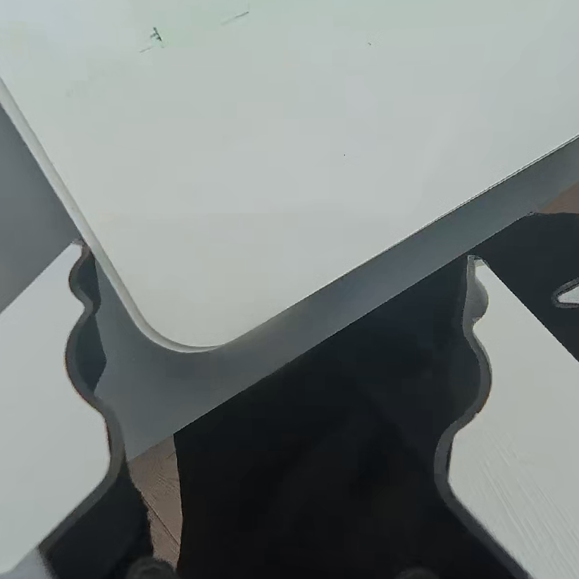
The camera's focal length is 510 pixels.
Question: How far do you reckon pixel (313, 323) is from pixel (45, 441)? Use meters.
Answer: approx. 0.158 meters

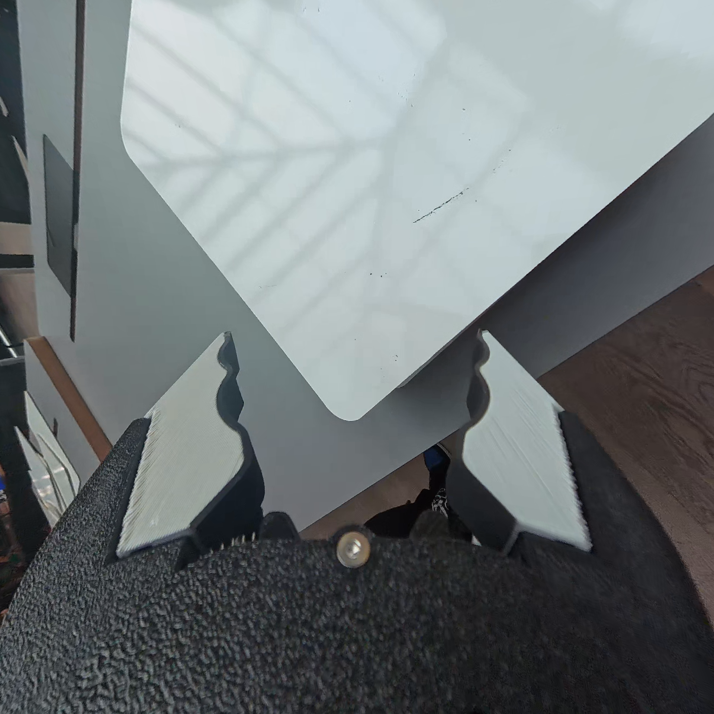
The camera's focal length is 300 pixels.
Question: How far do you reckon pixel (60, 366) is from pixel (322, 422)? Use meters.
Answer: approx. 0.806 meters

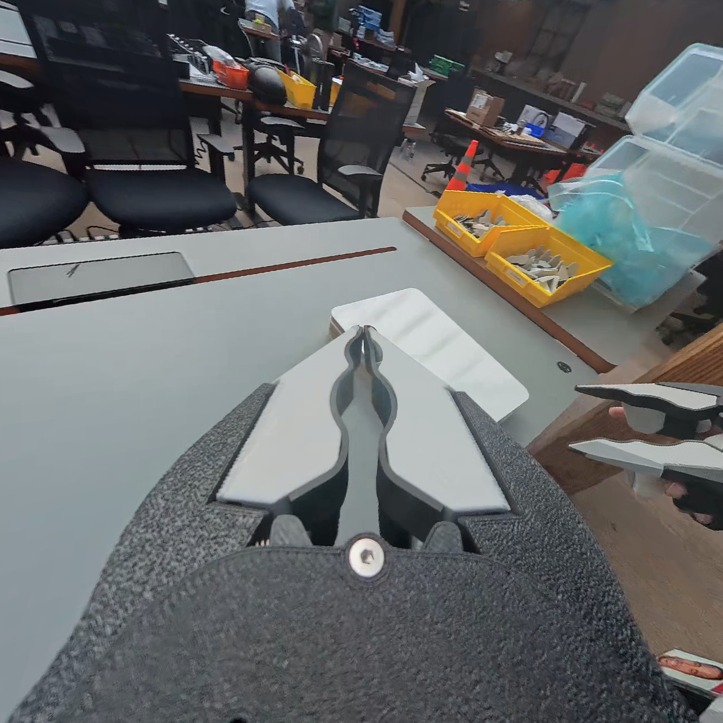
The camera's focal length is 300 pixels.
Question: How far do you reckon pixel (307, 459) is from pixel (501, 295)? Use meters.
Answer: approx. 0.888 meters

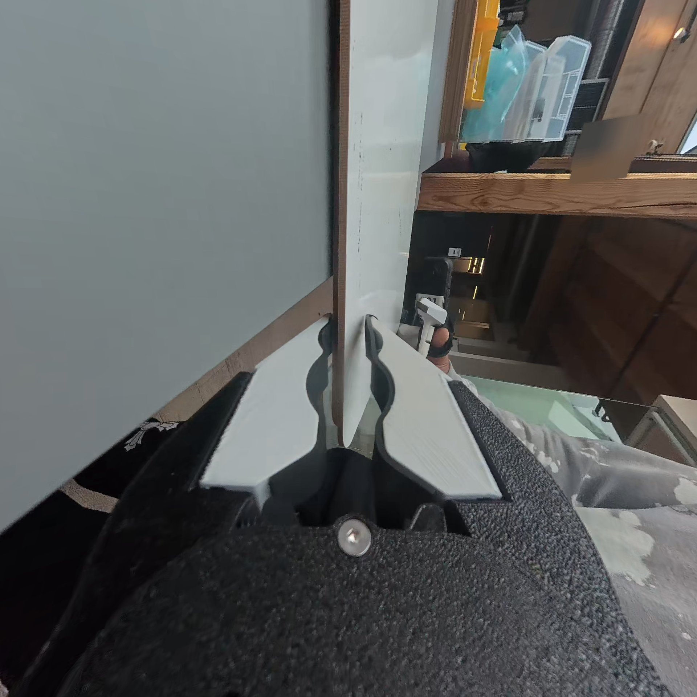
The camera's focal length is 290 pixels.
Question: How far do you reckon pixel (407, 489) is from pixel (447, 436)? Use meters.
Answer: approx. 0.017 meters

